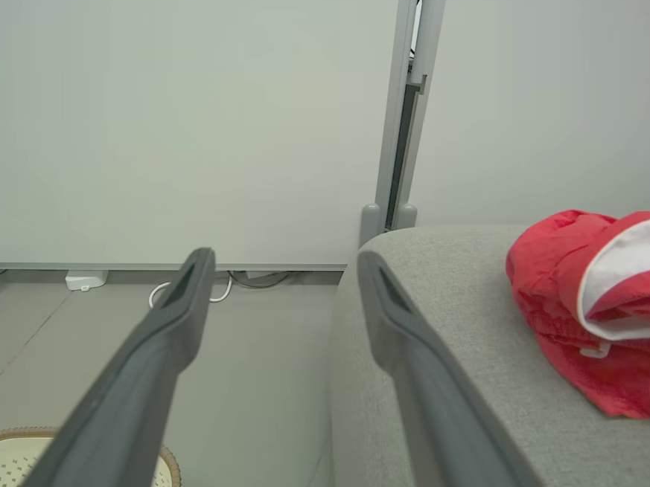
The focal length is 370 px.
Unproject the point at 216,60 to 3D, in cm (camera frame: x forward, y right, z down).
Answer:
(62.5, -19.4, -32.7)

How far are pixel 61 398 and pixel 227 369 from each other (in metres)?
0.31

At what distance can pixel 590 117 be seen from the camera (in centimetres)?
71.6

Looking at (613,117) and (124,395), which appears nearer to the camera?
(124,395)

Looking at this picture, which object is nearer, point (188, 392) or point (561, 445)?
point (561, 445)

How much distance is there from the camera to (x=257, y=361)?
0.72 meters

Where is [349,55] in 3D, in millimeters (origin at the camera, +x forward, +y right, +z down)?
(638, 42, -331)

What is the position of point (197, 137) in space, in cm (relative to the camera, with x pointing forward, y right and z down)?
(69.4, -25.2, -21.1)

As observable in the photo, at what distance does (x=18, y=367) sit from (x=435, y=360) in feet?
2.94

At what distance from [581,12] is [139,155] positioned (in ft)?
2.74

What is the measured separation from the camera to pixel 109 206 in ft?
2.50

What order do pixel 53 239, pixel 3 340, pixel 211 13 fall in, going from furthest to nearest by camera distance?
pixel 53 239, pixel 3 340, pixel 211 13

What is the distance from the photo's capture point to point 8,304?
31.51 inches

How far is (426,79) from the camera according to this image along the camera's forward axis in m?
0.67

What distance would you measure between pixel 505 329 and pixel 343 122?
19.74 inches

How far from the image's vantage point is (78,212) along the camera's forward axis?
30.05 inches

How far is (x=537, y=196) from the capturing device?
0.81 metres

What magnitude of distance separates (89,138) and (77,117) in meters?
0.04

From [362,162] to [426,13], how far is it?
0.28 meters

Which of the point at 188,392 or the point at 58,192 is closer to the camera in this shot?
the point at 188,392

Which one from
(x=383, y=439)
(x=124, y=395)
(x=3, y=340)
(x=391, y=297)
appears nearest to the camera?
(x=124, y=395)

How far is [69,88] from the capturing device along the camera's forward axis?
2.050 feet

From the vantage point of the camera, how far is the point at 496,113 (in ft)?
2.31
